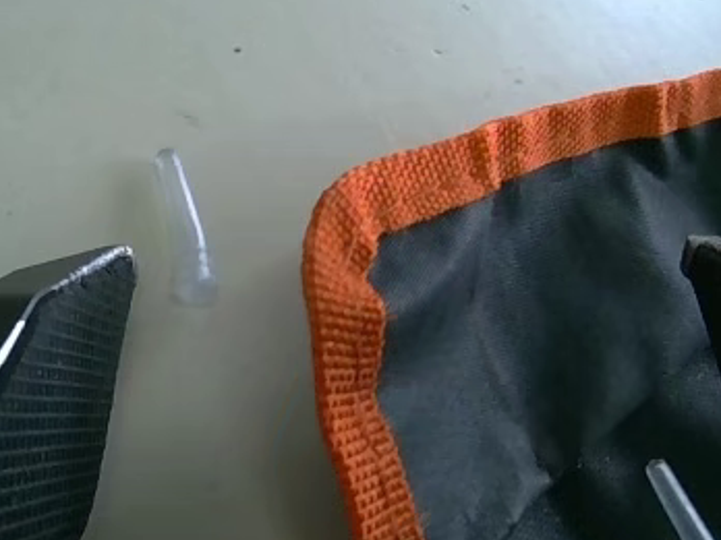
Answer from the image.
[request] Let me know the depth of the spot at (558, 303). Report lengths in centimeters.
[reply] 12.3 centimeters.
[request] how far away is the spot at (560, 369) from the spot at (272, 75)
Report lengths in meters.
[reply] 0.064 meters.
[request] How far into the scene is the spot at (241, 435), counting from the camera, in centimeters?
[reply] 9.8 centimeters.
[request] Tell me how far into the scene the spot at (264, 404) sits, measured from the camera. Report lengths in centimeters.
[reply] 10.1 centimeters.
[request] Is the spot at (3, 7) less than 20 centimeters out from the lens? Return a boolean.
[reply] True
